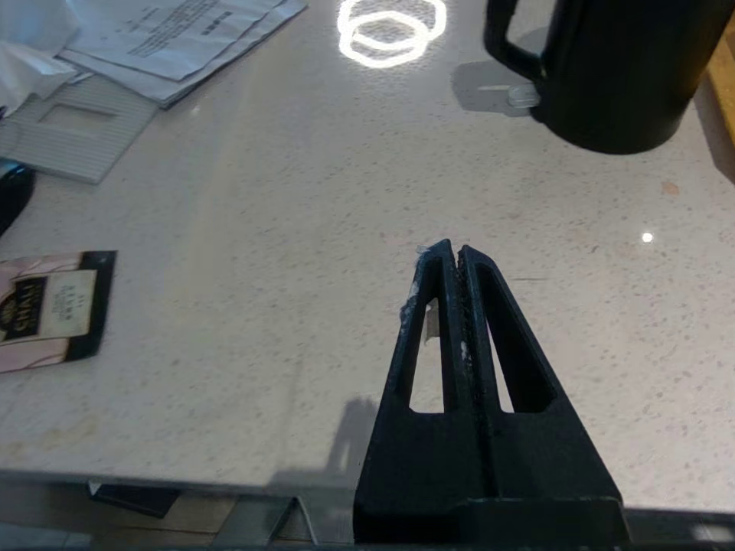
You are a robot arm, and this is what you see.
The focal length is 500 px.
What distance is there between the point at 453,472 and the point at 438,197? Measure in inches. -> 13.2 in
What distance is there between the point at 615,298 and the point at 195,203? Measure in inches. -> 13.2 in
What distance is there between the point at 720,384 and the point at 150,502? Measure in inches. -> 42.0 in
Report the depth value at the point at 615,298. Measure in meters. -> 0.330 m
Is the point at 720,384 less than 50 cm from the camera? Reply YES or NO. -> YES
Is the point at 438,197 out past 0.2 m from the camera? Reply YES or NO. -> YES
